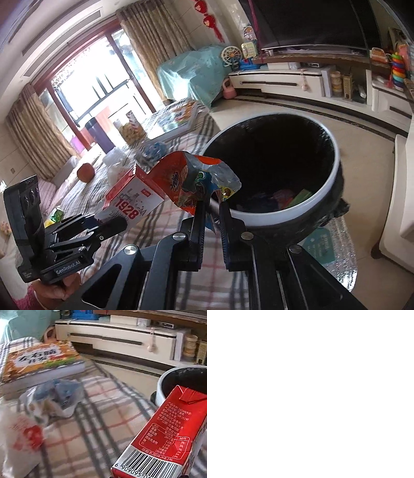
<question>Camera-to-red milk carton at pixel <166, 445> range in metres?</question>
<answer>0.099</answer>
<question>Which is farther from the spot the photo was taken from, the white plastic bag at pixel <10, 442> or the crumpled blue-and-white bag at pixel <58, 398>?</question>
<answer>crumpled blue-and-white bag</answer>
<question>Need to know the nearer one: point <150, 337> or the picture book at pixel <42, 363>.</question>
<answer>picture book at pixel <42, 363></answer>
